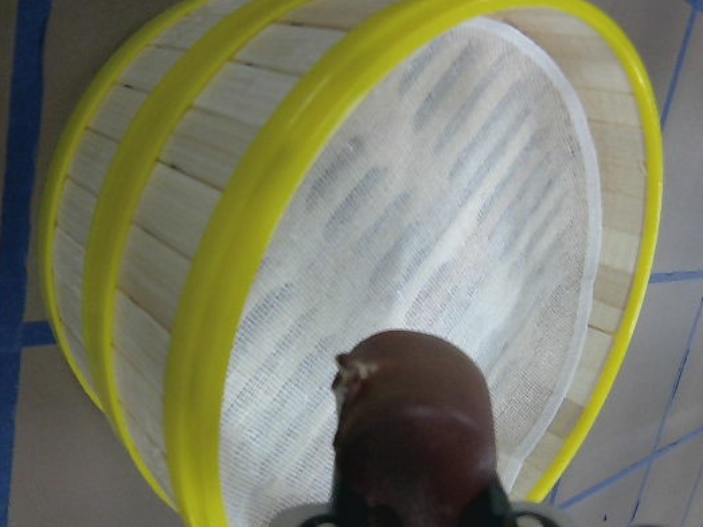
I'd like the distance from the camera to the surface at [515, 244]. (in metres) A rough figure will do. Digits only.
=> 0.27
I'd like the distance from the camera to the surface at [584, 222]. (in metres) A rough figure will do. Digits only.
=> 0.28
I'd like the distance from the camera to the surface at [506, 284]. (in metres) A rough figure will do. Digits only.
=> 0.27
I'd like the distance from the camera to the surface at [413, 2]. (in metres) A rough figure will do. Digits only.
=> 0.16
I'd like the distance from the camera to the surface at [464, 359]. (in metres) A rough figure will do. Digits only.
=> 0.15
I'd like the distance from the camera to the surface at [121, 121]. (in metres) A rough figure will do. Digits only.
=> 0.19
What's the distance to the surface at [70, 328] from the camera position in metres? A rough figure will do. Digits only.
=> 0.22
